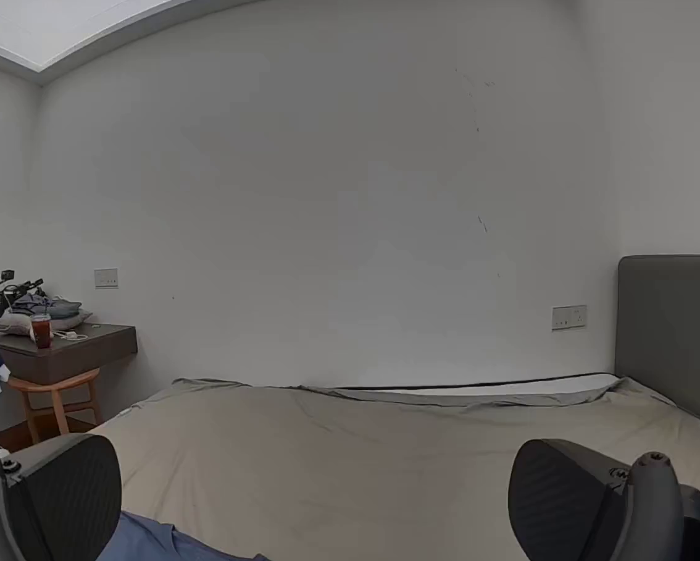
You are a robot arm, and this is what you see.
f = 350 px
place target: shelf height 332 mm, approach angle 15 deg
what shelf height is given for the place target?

332 mm

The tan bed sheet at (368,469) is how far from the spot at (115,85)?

2.15 metres

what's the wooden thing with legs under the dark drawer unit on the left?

a stool

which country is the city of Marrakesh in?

Marrakesh is in Morocco.

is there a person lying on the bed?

no

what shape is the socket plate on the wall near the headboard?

rectangular

